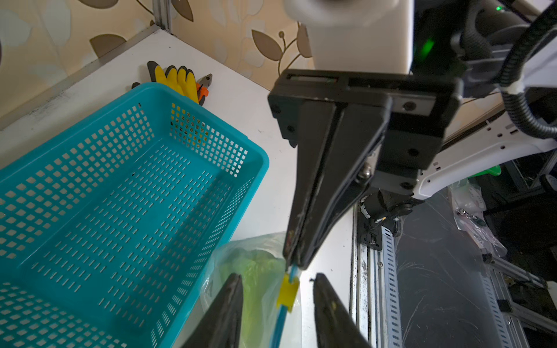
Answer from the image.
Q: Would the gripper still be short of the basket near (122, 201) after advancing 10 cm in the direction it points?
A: Yes.
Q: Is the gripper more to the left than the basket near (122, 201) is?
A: No.
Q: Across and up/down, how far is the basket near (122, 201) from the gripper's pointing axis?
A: 27.2 cm left; 10.6 cm down.
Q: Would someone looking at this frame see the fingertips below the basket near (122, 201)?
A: Yes.
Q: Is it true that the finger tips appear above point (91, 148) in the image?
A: No.
